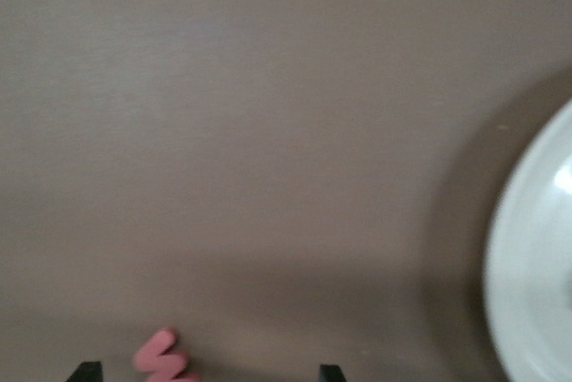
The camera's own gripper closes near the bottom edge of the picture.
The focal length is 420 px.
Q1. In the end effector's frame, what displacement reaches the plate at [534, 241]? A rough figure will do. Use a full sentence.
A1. Relative to the jaws and in their own frame, the plate at [534, 241] is 15 cm right, 5 cm up and 3 cm forward.

